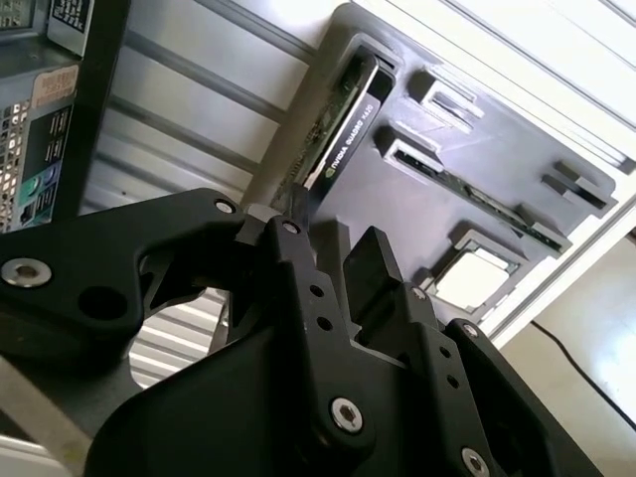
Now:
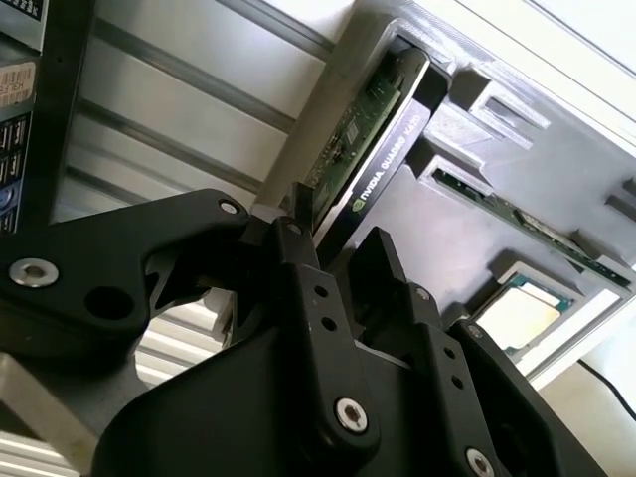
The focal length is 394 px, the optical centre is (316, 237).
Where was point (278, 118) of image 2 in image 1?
[272, 111]
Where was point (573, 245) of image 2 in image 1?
[515, 216]
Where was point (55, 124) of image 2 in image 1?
[92, 115]
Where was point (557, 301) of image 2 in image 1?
[506, 264]
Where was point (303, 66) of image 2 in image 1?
[291, 68]
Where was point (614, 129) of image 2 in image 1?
[544, 119]
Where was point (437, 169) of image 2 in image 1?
[398, 150]
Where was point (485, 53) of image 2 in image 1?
[436, 58]
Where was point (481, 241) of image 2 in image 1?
[441, 214]
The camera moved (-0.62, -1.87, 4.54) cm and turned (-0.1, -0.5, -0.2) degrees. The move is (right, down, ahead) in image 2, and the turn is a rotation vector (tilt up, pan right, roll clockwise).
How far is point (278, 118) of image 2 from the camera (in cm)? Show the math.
Same point in image 1: (272, 111)
Lens distortion: small
Corrected for the turn = (272, 111) rotated by (0.1, 0.5, 0.2) degrees = (276, 110)
Shift in y = 110 - 118 = -8 px, too small to triangulate
Depth: about 19.6 cm
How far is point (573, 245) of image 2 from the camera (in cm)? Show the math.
Same point in image 1: (515, 216)
Lens distortion: small
Corrected for the turn = (515, 216) rotated by (0.1, 0.5, 0.2) degrees = (519, 216)
Shift in x = 519 - 573 = -54 px
Pixels from centre = 519 - 316 = 203 px
Depth = (focal length * move right - pixels from centre * move ahead) / shift = (394 * (-0.62) - 203 * 4.54) / (-54) = (-244.28 - 921.62) / (-54) = -1165.9 / (-54) = 21.6 cm
